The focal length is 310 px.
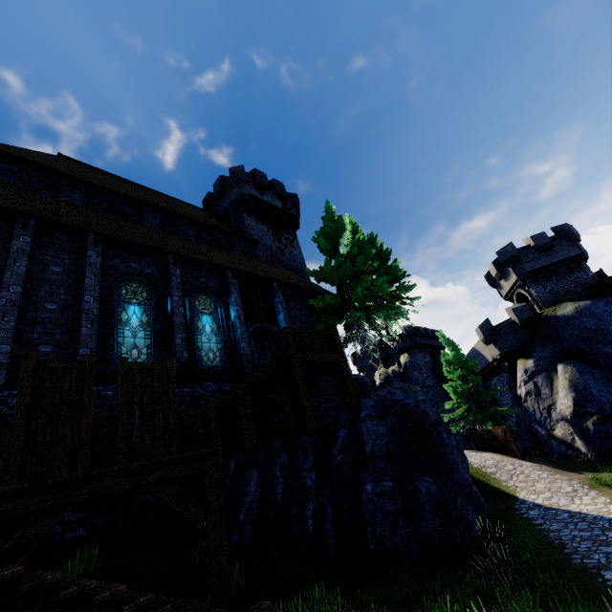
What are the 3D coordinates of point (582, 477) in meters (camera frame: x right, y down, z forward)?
(13.44, 8.33, 14.85)

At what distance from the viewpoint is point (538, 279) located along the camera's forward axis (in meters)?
28.1

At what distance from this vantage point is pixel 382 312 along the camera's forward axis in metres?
15.2

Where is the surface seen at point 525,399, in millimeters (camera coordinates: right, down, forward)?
(17425, 7403, 24297)

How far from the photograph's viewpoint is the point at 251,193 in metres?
26.4

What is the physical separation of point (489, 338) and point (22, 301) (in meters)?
32.7

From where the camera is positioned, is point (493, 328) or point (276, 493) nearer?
point (276, 493)

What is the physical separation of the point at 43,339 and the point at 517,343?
32.4 meters

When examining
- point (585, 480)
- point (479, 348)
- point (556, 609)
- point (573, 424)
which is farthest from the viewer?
point (479, 348)

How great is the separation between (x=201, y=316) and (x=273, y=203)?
17.4 meters

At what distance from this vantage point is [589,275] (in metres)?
27.0

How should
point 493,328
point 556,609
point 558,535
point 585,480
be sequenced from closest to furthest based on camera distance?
point 556,609, point 558,535, point 585,480, point 493,328

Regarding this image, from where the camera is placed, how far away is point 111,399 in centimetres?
938

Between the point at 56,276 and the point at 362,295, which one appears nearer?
the point at 56,276

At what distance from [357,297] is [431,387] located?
29845mm

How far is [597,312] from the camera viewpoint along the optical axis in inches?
898

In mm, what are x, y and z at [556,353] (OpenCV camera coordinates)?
(19255, 3645, 23562)

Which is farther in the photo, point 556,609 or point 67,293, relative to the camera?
point 67,293

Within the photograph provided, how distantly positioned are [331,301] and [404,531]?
10319 millimetres

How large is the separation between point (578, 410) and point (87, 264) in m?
28.5

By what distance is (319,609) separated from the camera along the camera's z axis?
7859 millimetres

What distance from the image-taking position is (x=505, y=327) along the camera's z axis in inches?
1110

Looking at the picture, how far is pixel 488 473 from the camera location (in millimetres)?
17766
